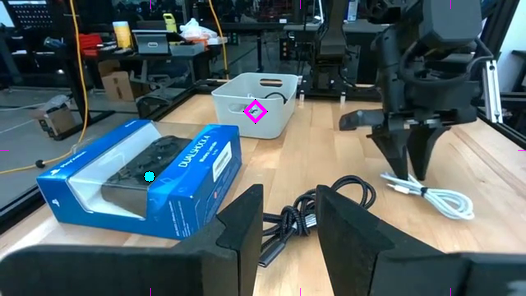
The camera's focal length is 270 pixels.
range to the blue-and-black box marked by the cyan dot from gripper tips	0.243 m
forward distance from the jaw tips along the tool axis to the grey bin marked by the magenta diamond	0.401 m
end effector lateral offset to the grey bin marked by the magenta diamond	Left by 0.029 m
